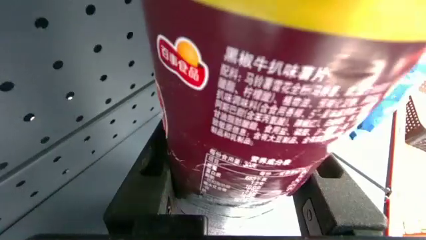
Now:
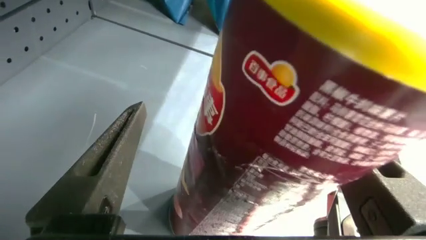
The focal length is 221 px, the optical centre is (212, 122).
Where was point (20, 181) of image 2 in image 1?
out of view
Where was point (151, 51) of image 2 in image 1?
hidden
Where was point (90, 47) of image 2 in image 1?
hidden
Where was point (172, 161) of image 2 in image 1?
out of view
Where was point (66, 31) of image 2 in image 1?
hidden
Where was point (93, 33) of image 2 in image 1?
hidden
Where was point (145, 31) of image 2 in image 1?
hidden
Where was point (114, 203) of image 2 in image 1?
on the gripper
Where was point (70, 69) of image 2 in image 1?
hidden
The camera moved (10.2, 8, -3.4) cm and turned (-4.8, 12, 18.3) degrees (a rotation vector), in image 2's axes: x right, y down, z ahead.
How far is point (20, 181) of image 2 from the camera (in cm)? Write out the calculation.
Match in image 1: out of view, so can't triangulate
Depth by eye: about 15.6 cm
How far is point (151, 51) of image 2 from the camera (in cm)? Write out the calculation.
Match in image 1: hidden, so can't triangulate
Depth by eye: about 27.7 cm
